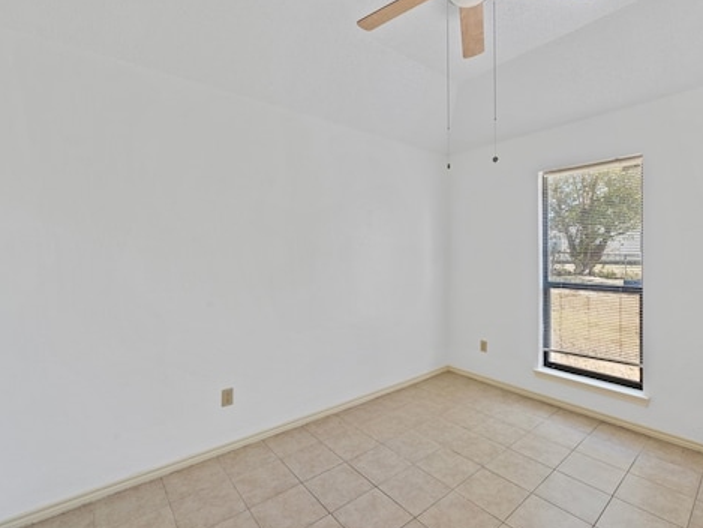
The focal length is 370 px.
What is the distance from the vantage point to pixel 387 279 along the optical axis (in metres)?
3.40

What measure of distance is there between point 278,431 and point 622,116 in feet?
11.2

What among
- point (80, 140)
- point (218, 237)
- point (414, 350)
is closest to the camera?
point (80, 140)

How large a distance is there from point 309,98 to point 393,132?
92 centimetres

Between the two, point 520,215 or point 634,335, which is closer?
point 634,335

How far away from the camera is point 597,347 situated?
282 centimetres

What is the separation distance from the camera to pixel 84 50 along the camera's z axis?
2018 millimetres

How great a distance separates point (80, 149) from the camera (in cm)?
202

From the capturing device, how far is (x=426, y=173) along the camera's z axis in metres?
3.69

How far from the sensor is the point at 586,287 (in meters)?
2.87

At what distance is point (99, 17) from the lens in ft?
6.21

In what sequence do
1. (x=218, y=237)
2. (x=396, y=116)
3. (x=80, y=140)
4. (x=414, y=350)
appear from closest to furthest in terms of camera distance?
(x=80, y=140) → (x=218, y=237) → (x=396, y=116) → (x=414, y=350)

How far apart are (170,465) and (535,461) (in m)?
2.22

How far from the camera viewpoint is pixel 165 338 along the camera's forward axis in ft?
7.49

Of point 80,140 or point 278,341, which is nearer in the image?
point 80,140

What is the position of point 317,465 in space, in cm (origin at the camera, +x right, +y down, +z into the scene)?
(-20, 123, 232)

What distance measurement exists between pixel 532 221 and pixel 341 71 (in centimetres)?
202

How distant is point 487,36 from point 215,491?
10.2ft

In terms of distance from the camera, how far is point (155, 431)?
2.26 meters

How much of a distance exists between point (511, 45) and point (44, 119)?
8.82 feet

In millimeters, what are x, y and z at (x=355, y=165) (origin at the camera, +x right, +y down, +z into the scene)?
(54, -849, 3142)

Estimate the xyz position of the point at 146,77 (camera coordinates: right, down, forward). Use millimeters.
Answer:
(-1165, -1076, 2188)
